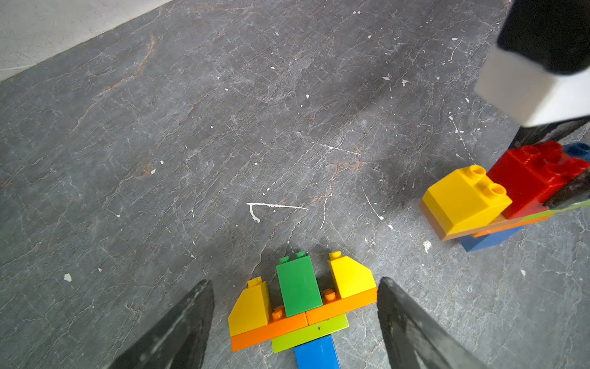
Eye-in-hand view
The gripper's remaining advance to be level with the green brick @ (298, 284) is 5.5 cm.
The gripper's remaining advance to be level with the yellow slope @ (466, 197) is 5.8 cm.
The gripper's remaining advance to be level with the red brick @ (530, 178) is 5.8 cm.
The gripper, to aim squarely at the red brick @ (530, 178), must move in the image up.
